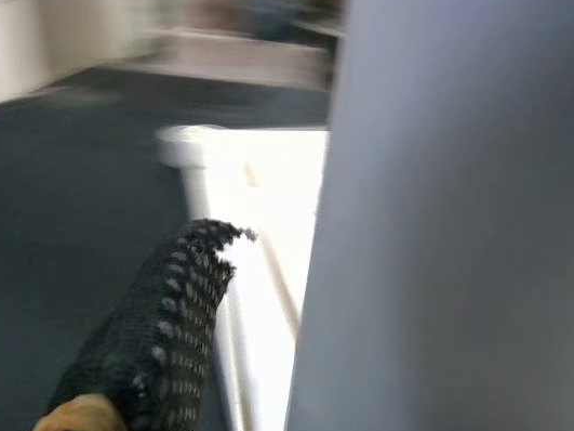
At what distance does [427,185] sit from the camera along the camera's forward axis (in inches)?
2.21

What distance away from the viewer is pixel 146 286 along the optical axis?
2.76 inches

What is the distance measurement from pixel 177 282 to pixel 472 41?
5.6 cm

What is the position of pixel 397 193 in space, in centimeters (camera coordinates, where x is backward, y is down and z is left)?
(-5.8, -0.3, -1.5)

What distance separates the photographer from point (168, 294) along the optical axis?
0.231 ft

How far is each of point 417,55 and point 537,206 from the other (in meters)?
0.025

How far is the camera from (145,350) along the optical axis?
0.206 feet

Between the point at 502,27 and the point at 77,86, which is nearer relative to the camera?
the point at 502,27

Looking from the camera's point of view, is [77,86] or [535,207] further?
[77,86]

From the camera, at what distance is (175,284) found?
7.3 cm

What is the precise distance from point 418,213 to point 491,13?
25mm

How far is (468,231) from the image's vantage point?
0.188 ft

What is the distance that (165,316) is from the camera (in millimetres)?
67

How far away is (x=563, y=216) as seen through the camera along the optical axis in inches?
2.21

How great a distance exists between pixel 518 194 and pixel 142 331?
5.5 cm

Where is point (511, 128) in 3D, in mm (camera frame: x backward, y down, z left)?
(-51, -10, -27)

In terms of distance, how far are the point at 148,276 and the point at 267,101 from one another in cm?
76.2

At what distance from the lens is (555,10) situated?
0.045 meters

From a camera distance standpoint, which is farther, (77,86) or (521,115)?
(77,86)

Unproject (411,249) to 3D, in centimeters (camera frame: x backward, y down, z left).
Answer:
(-6.0, 0.5, -1.7)
